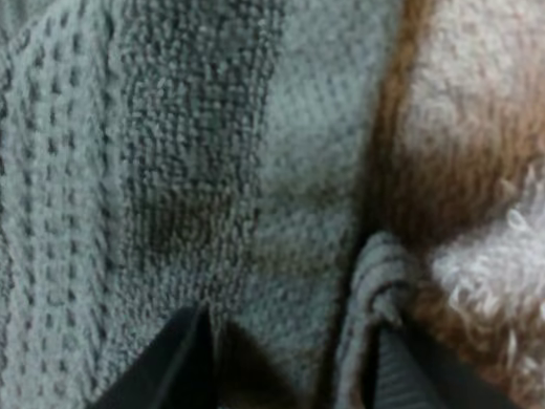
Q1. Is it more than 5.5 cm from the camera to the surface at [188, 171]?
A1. Yes.

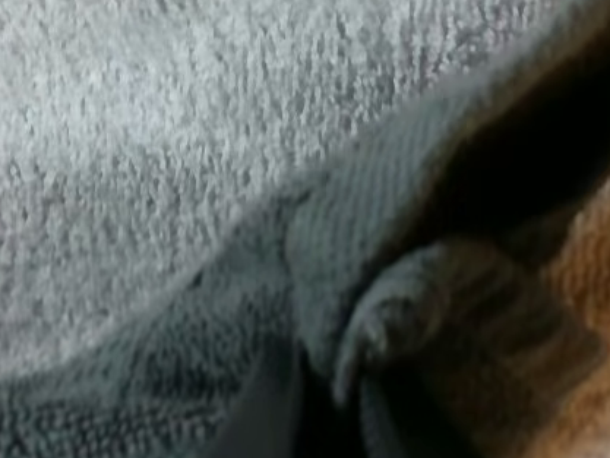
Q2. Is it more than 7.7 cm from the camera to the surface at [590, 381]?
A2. Yes.

